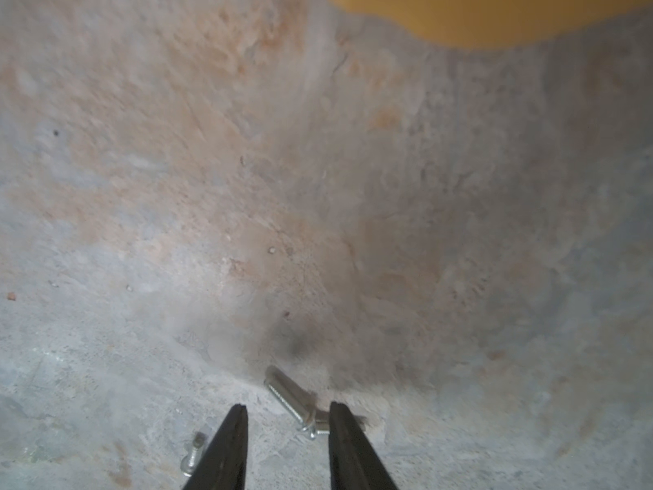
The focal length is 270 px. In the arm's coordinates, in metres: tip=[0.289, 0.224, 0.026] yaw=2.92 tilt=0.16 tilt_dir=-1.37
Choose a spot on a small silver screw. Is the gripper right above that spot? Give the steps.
Small silver screw: pixel (198, 443)
Where the gripper would land: (292, 384)
Error right in the picture: about -0.042 m
Error up in the picture: about -0.034 m
Picture right, in the arm's axes = (cos(yaw), sin(yaw)) = (cos(2.92), sin(2.92)) = (-0.976, 0.220)
Picture up, in the arm's axes = (-sin(yaw), cos(yaw)) = (-0.220, -0.976)
Move = error right * picture right + error up * picture up = -0.042 * (-0.976, 0.220) + (-0.034) * (-0.220, -0.976) = (0.048, 0.024) m
New position = tip + move = (0.289, 0.224) + (0.048, 0.024) = (0.337, 0.248) m
Distance to move = sqrt(0.048^2 + 0.024^2) = 0.054 m
Lined up (within 0.02 m)? 0.054 >= 0.02, so no
